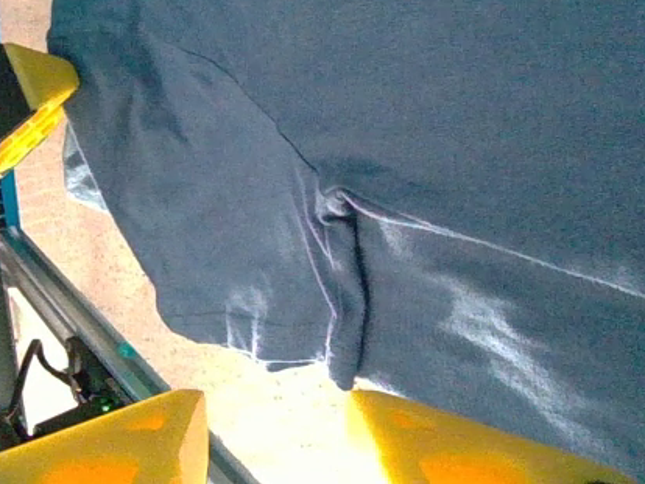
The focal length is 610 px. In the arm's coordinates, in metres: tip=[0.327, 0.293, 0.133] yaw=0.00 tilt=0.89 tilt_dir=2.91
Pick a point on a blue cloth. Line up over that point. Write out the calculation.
Blue cloth: pixel (413, 111)
Where the gripper would land: (612, 235)
Error right in the image ≈ -0.069 m
Error up in the image ≈ 0.027 m
Image right, in the arm's axes = (cos(yaw), sin(yaw)) = (cos(0.00), sin(0.00)) = (1.000, 0.000)
Image up, in the arm's axes = (-sin(yaw), cos(yaw)) = (0.000, 1.000)
Move = error right · image right + error up · image up = -0.069 · (1.000, 0.000) + 0.027 · (0.000, 1.000) = (-0.069, 0.027) m
Goal = tip + move = (0.327, 0.293) + (-0.069, 0.027) = (0.258, 0.320) m
Distance to move = √((-0.069)² + 0.027²) = 0.074 m
Lined up before moving (within 0.02 m)? 0.074 ≥ 0.02, so no
